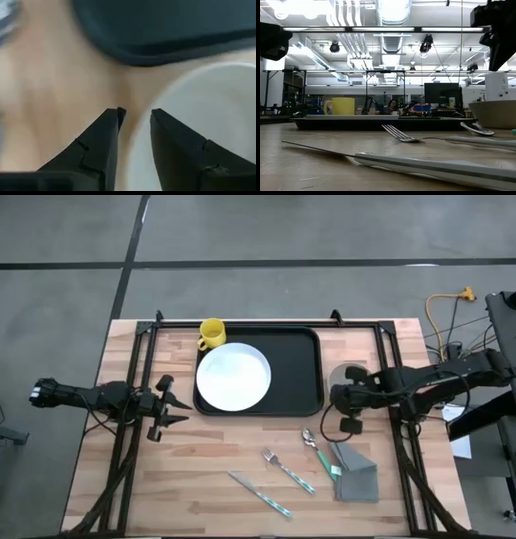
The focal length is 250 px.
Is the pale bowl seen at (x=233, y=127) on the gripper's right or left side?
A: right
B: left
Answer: A
